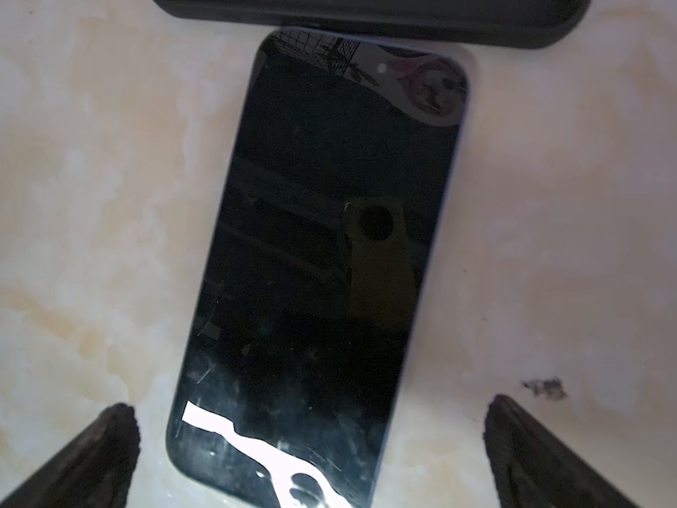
Would you say the dark phone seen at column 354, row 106 is to the left of my fingertips? Return a boolean. False
Moving forward 20 millimetres, would the gripper's fingertips stop short of the dark phone? Return a boolean. True
